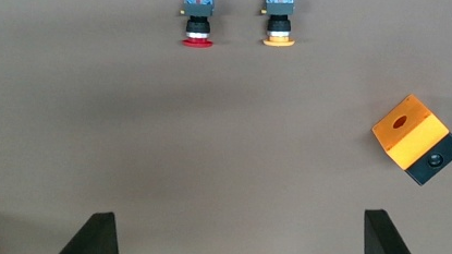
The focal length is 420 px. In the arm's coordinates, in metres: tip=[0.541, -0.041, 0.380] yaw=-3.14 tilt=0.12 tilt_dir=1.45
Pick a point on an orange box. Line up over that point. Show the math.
Orange box: pixel (417, 138)
Spot straight below the gripper: (261, 40)
Gap right in the image ≈ 0.184 m
Gap up in the image ≈ -0.106 m
Image right, in the arm's axes = (cos(yaw), sin(yaw)) = (cos(-3.14), sin(-3.14)) = (-1.000, -0.002)
Image up, in the arm's axes = (-sin(yaw), cos(yaw)) = (0.002, -1.000)
Move = gap right × image right + gap up × image up = 0.184 × (-1.000, -0.002) + (-0.106) × (0.002, -1.000) = (-0.184, 0.106) m
Goal = tip + move = (0.541, -0.041) + (-0.184, 0.106) = (0.357, 0.065) m
Length of the move = √((-0.184)² + 0.106²) = 0.212 m
Lined up to begin with (within 0.02 m)? 0.212 ≥ 0.02, so no
